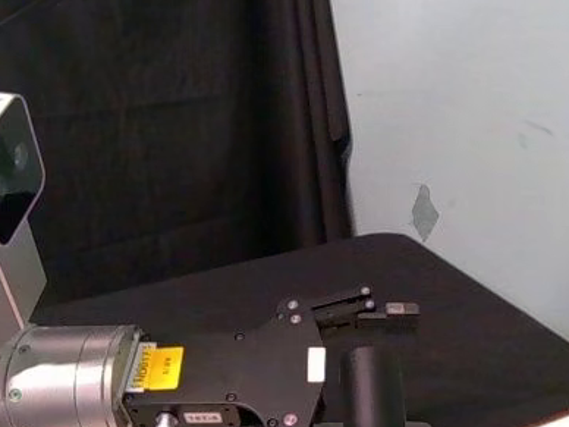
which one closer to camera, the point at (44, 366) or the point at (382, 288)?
point at (44, 366)

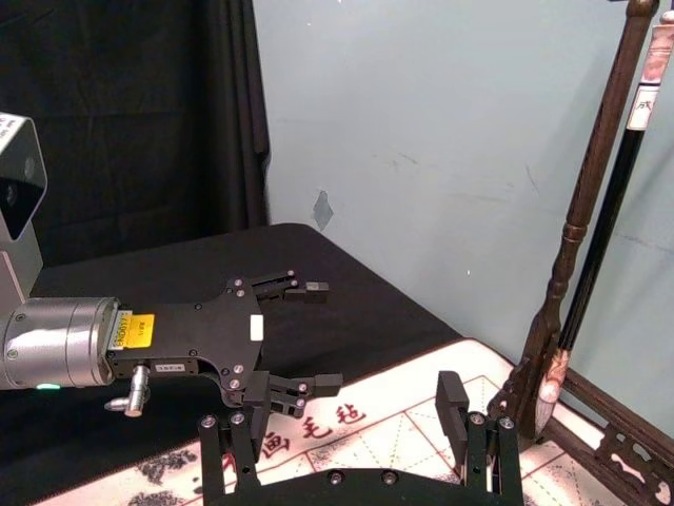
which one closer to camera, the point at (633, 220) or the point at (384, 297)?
point at (633, 220)

